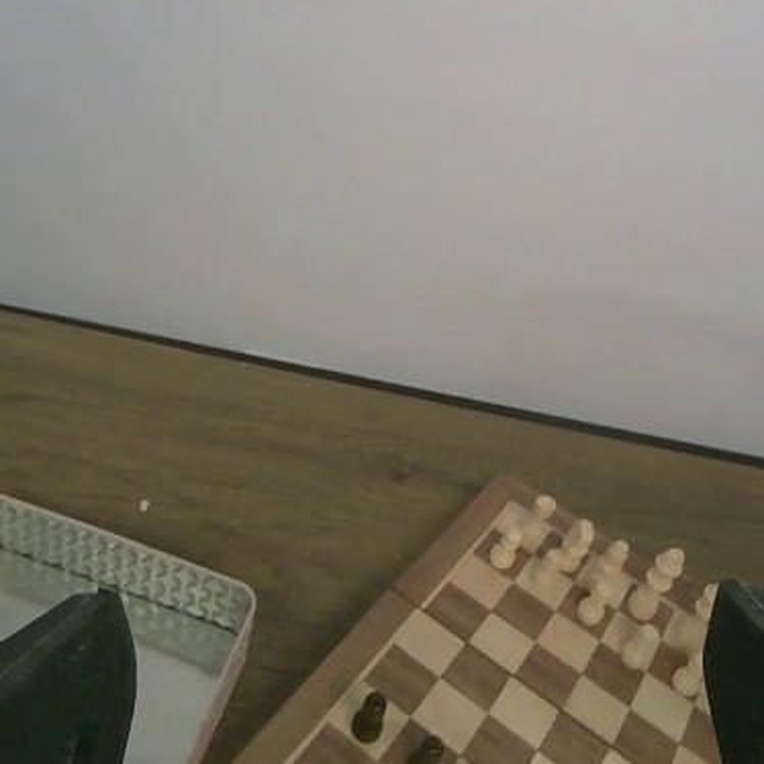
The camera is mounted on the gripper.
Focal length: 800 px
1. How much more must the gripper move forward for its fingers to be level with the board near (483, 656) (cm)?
26.1 cm more.
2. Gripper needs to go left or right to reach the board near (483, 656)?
Should be right.
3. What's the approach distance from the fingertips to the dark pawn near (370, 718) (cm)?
The dark pawn near (370, 718) is 20.2 cm ahead.
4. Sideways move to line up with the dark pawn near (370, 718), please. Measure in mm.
It comes to 23 mm left.
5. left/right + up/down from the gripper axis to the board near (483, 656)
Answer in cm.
You'd move 3.6 cm right and 27.4 cm down.
